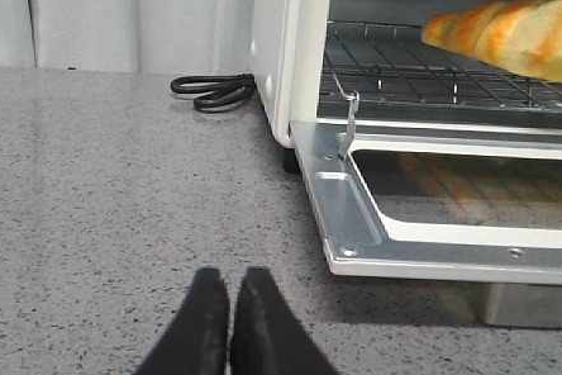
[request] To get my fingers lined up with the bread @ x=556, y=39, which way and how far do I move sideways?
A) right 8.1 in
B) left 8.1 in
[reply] A
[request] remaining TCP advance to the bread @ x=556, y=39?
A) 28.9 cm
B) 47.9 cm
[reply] A
